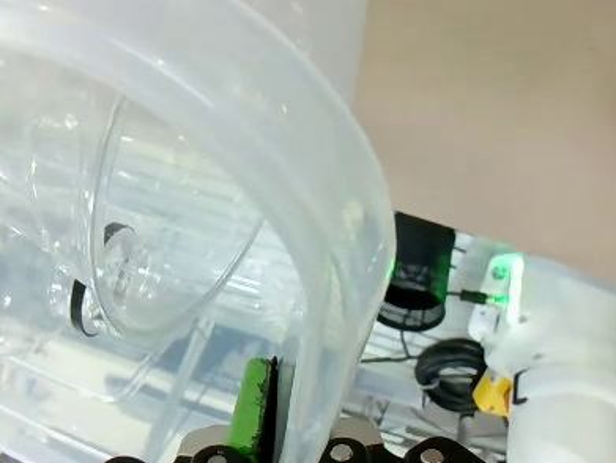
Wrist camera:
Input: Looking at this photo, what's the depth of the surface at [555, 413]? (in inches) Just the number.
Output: 17.1
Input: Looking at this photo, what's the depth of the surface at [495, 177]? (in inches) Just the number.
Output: 13.9
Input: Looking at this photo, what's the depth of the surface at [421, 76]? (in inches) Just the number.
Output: 12.4
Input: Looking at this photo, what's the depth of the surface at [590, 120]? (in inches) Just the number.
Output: 11.9
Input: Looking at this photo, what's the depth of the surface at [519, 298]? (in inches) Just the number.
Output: 21.1
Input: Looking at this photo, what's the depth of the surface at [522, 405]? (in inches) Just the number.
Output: 18.3
